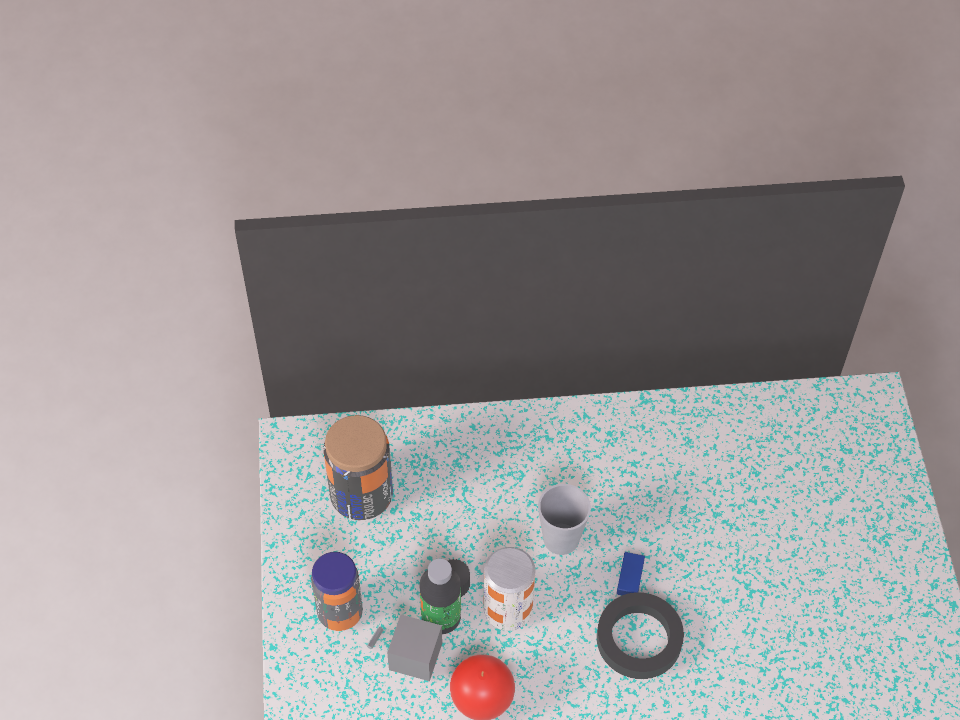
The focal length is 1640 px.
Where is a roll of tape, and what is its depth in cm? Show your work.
Position in the image: (630, 662)
Opposite edges: (597, 635), (683, 635)
Size in the image = 683 − 597 = 86 px
Actual size ≈ 11.3 cm
Depth = focal length × actual size / size in the image = 1640 × 11.3 / 86 = 215.5 cm
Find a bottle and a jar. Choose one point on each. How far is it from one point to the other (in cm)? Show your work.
Bottle: pixel (441, 595), depth ≈ 209.7 cm
Jar: pixel (337, 591), depth ≈ 208.6 cm
Difference across the image ≈ 13.2 cm
Depth difference = 209.7 − 208.6 = 1.1 cm
Straight-line distance = √(difference across the image² + depth difference²) = √(13.2² + 1.1²) = 13.2 cm
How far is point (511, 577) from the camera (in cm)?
209.5
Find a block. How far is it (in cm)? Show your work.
Position in the image: (630, 573)
Opposite edges: (627, 593), (634, 554)
Size in the image = √((634 − 627)² + (593 − 554)²) = 40 px
Actual size ≈ 5.5 cm
Depth = focal length × actual size / size in the image = 1640 × 5.5 / 40 = 225.5 cm
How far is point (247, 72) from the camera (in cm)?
358.9
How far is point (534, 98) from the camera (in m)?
3.551
